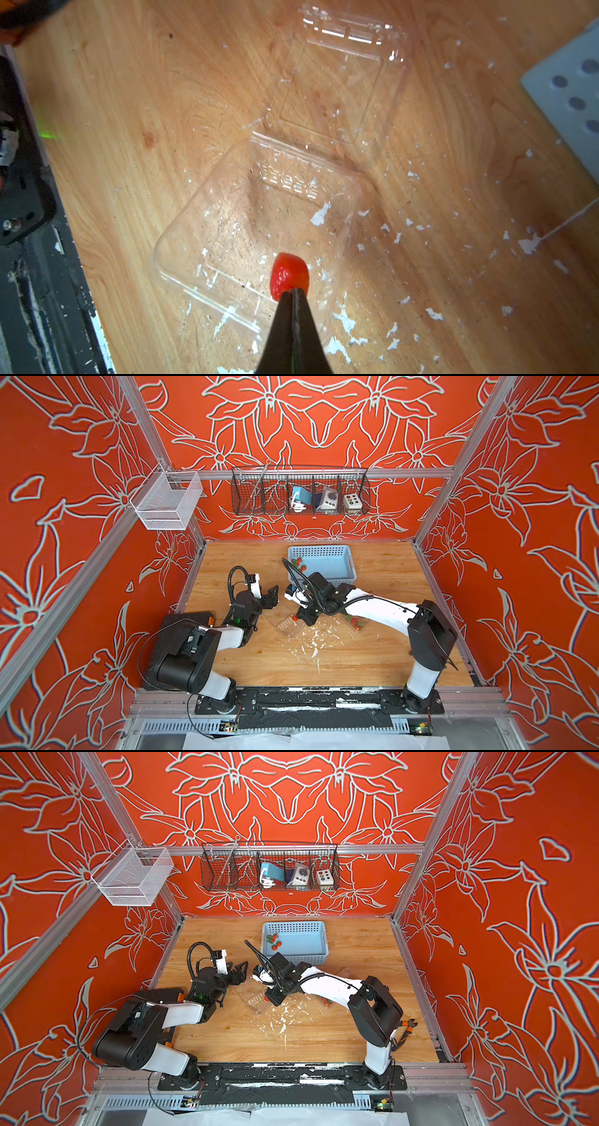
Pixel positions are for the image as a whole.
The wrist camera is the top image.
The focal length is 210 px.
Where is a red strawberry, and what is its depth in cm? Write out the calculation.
Position in the image: (289, 275)
Edge pixels: (270, 277), (309, 277)
Apparent size = 309 - 270 = 39 px
Actual size: about 1.9 cm
Depth = focal length * actual size / apparent size = 210 * 1.9 / 39 = 10.2 cm
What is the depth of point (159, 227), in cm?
19.6
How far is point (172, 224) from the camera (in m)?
0.193
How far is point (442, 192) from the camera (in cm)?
15.5
